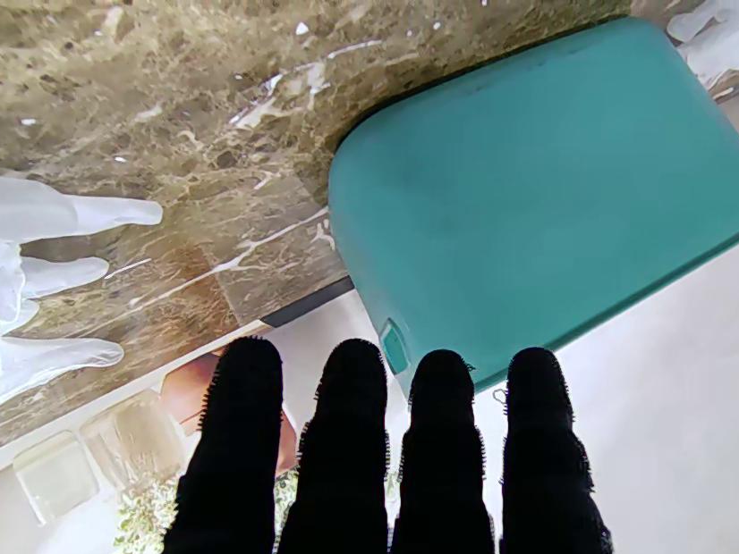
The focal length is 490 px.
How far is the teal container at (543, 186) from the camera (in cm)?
24.8
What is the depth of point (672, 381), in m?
0.63
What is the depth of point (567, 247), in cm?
23.6
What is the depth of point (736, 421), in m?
0.62
